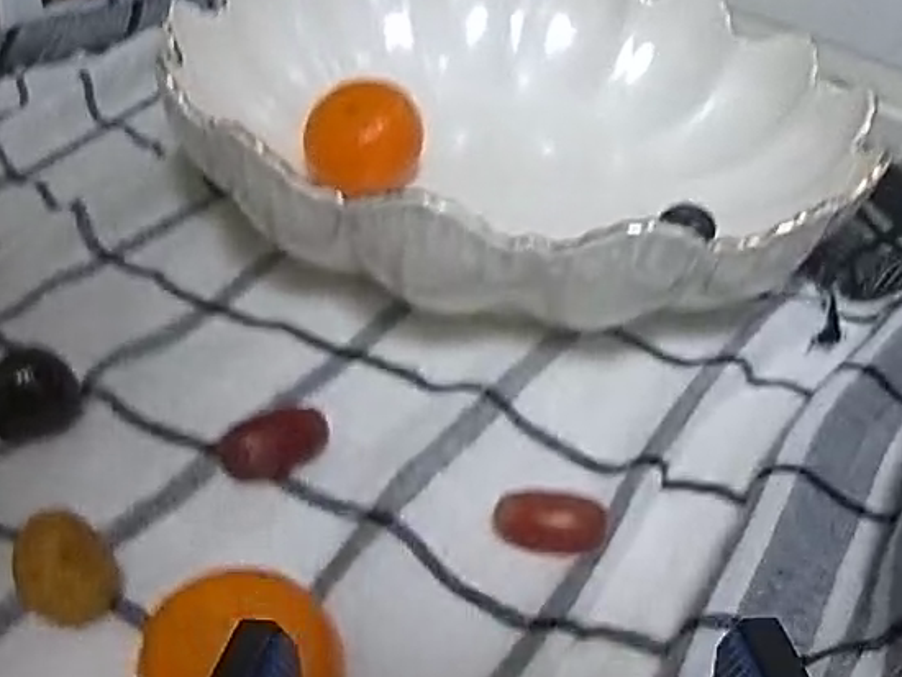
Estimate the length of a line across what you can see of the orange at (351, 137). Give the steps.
Actual size ≈ 4.5 cm
Opposite edges: (304, 137), (422, 137)
Size in the image = 422 - 304 = 118 px
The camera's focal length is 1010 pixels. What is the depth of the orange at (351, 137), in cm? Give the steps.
Depth = focal length · actual size / size in the image = 1010 · 4.5 / 118 = 38.5 cm
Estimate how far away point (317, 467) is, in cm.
28.1
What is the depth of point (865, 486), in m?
0.290
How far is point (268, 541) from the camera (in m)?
0.257
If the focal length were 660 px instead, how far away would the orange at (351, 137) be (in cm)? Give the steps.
Depth = focal length · actual size / size in the image = 660 · 4.5 / 118 = 25.2 cm
